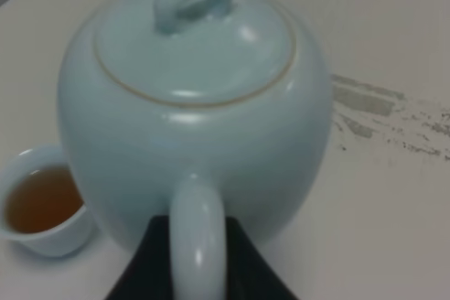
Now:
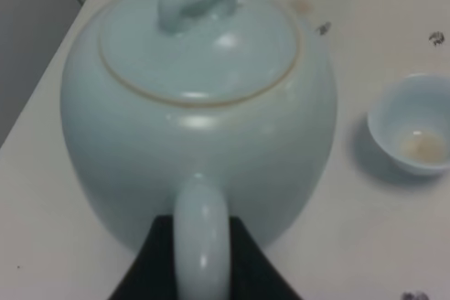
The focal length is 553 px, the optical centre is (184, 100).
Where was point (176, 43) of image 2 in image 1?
moved
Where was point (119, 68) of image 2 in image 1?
moved
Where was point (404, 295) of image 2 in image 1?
out of view
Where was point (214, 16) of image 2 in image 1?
moved
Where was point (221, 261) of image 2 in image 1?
moved
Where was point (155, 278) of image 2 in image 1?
on the gripper
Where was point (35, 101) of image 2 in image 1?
out of view
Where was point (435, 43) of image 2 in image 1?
out of view
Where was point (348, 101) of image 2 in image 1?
out of view
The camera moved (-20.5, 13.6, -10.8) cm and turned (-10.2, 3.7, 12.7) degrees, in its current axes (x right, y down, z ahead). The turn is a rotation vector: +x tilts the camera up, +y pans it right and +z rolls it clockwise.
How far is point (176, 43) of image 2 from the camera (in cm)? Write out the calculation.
Match in image 1: it moved, so can't triangulate
Estimated depth ≈ 13.0 cm
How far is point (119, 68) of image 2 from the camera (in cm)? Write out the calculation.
Match in image 1: it moved, so can't triangulate
Estimated depth ≈ 12.9 cm
